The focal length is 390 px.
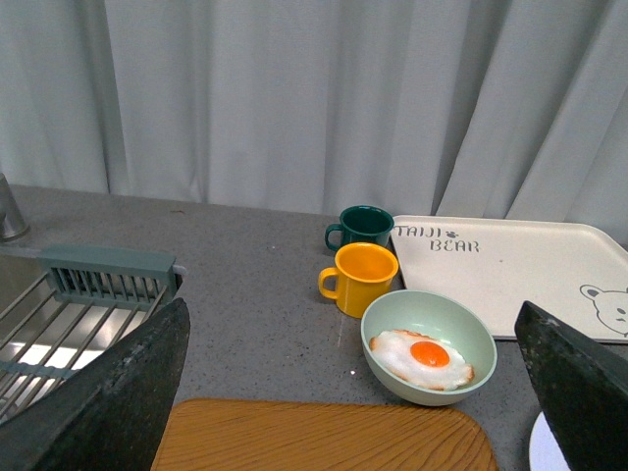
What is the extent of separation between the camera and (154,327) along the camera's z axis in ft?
0.277

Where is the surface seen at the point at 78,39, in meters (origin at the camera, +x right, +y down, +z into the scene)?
(-0.354, -0.303, 0.584)

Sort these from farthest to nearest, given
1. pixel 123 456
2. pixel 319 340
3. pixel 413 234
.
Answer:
pixel 413 234 > pixel 319 340 > pixel 123 456

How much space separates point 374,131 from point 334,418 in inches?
16.88

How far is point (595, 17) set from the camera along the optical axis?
0.511 metres

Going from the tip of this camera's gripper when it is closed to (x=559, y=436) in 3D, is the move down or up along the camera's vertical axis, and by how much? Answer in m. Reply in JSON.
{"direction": "down", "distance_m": 0.024}

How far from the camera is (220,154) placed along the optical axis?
65.9cm

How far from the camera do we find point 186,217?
67.7 cm

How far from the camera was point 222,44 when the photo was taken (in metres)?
0.560

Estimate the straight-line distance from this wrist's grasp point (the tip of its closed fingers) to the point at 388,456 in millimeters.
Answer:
289

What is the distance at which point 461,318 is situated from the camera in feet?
1.402

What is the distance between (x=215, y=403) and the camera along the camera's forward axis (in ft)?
1.203

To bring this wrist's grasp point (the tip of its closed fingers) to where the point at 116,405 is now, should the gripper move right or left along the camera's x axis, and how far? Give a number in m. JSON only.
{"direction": "left", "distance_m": 0.045}

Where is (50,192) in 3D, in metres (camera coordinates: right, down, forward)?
(-0.490, -0.090, 0.724)

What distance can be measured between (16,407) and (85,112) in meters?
0.456

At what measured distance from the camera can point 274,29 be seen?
54.1 cm

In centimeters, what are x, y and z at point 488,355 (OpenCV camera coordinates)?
(17.4, 11.4, 38.8)

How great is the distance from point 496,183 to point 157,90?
56.6 centimetres

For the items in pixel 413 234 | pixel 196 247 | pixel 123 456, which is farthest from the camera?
pixel 413 234

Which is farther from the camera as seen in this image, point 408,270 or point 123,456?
point 408,270

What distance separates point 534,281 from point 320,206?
0.356 metres

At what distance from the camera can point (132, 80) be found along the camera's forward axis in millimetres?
589

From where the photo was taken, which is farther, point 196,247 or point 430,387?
point 196,247

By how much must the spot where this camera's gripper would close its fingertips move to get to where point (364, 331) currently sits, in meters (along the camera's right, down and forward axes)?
(0.042, 0.074, 0.301)

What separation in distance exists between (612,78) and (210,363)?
63.6 cm

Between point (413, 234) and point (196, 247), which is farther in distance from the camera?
point (413, 234)

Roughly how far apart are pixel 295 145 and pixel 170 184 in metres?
0.245
